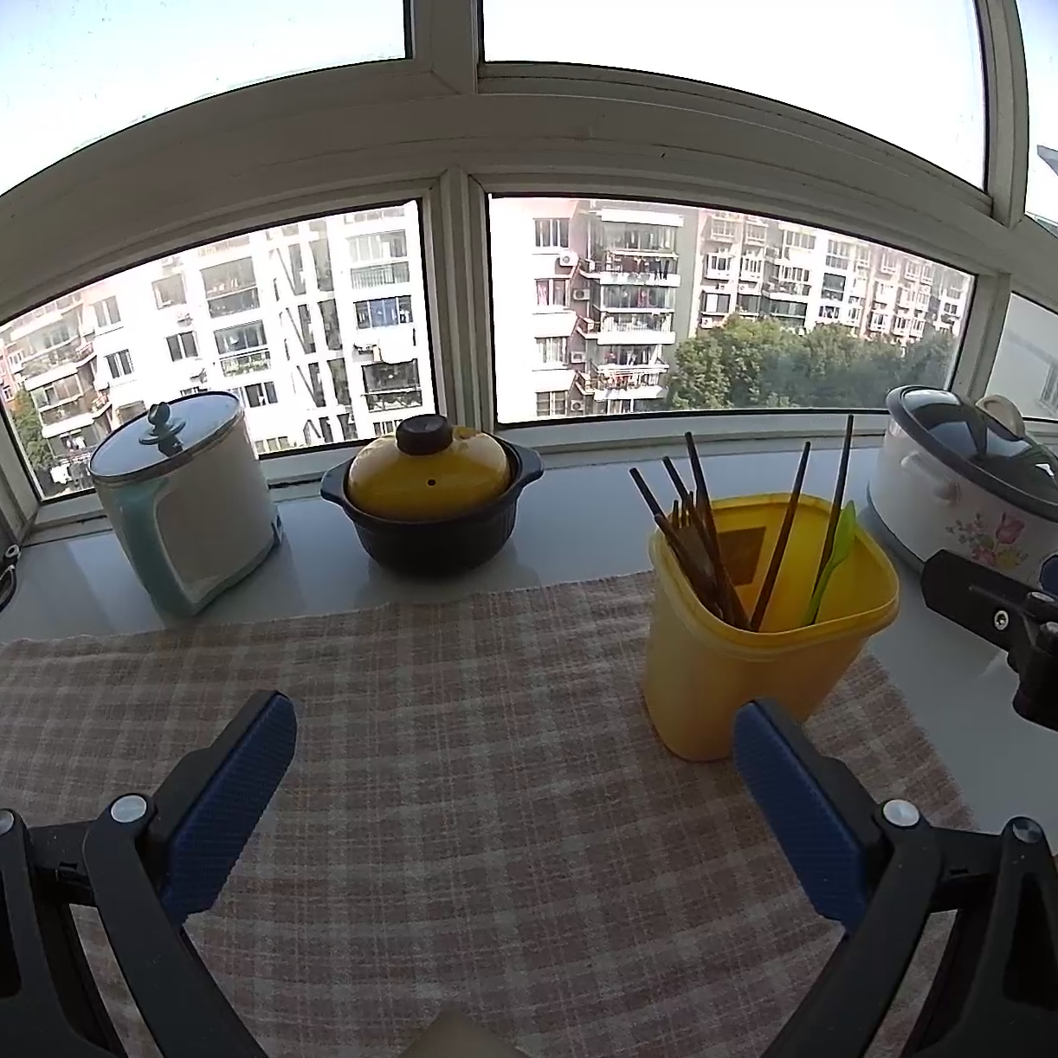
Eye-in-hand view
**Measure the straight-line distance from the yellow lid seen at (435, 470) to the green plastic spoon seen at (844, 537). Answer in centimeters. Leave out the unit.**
31.0

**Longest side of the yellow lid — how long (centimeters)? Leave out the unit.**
14.2

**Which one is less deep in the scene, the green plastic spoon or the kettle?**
green plastic spoon

